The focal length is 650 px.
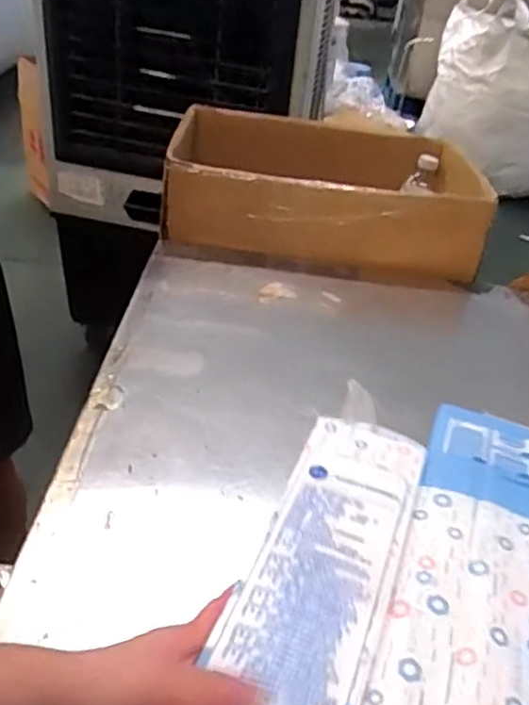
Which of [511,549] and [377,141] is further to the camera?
[377,141]

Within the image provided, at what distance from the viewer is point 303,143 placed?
119.7 cm

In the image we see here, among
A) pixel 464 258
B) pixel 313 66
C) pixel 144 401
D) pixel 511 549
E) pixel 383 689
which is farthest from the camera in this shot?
pixel 313 66

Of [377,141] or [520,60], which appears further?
[520,60]

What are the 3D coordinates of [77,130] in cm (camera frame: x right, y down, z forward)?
(-44.1, -52.6, 154.7)

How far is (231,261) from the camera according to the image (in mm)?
965

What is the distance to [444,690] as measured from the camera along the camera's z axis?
0.329 meters

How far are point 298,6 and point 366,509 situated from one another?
1.167 m

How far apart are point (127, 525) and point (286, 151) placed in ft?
2.724

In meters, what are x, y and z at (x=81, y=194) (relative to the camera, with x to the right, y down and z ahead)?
(-0.450, -0.390, 1.616)

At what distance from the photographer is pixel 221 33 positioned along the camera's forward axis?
137.8cm

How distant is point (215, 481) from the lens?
0.620 m

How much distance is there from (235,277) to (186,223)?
0.132 m

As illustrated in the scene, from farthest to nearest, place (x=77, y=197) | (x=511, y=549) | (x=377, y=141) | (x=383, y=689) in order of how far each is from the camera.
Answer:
(x=77, y=197)
(x=377, y=141)
(x=511, y=549)
(x=383, y=689)

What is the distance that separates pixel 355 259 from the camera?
100.5cm

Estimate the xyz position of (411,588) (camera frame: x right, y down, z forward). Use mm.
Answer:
(85, 137, 374)

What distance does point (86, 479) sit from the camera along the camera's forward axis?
0.612 m

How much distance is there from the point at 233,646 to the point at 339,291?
2.056ft

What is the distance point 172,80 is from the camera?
4.700 ft

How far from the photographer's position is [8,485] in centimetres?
99.6

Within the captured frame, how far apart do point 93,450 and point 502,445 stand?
0.380 m

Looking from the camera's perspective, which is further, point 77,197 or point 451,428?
point 77,197

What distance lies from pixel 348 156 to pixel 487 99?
5.648ft
